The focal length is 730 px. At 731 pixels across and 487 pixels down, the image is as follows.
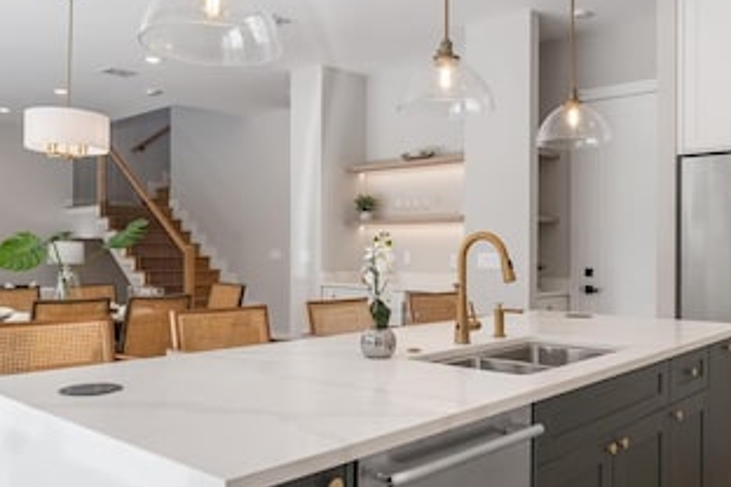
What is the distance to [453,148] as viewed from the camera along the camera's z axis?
21.3ft

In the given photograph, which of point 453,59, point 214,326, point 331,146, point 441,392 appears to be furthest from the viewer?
point 331,146

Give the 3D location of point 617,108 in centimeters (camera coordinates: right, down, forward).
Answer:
(192, -103, 549)

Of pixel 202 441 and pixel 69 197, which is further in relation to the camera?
pixel 69 197

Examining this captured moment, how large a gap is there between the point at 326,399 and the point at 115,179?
9526 mm

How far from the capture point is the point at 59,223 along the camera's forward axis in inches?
425

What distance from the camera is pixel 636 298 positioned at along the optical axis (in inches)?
211

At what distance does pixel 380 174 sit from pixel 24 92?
13.9 ft

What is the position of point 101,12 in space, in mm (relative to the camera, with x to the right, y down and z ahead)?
(-1974, -1736, 5408)

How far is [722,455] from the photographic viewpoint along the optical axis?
3080 millimetres

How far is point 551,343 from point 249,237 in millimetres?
7056

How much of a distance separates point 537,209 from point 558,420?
11.9ft

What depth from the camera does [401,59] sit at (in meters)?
6.63

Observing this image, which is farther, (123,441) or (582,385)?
(582,385)

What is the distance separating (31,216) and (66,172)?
0.85 m

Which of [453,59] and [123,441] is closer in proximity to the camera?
[123,441]

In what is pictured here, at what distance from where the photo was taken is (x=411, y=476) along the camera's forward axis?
147 centimetres

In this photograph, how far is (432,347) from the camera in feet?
8.44

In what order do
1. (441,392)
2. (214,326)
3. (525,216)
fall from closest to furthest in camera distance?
(441,392), (214,326), (525,216)

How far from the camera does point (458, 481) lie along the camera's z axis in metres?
1.65

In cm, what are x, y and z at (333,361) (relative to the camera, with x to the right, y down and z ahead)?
(-10, 37, 232)

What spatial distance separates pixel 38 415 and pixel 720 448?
2.66m

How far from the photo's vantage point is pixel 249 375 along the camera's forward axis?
81.4 inches
